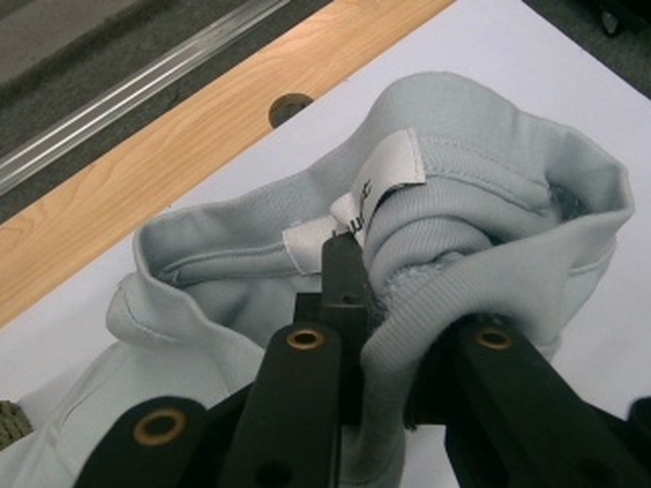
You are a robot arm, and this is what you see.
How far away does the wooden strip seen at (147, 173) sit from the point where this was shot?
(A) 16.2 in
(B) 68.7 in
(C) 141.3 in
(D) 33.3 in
A
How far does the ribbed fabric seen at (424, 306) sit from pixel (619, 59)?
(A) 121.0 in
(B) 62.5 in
B
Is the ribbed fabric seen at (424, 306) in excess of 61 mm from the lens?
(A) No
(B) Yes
B
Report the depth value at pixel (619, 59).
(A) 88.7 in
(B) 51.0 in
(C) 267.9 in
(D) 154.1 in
B
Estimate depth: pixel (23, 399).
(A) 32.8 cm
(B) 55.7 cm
A
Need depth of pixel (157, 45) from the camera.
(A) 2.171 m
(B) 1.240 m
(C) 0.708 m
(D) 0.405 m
B
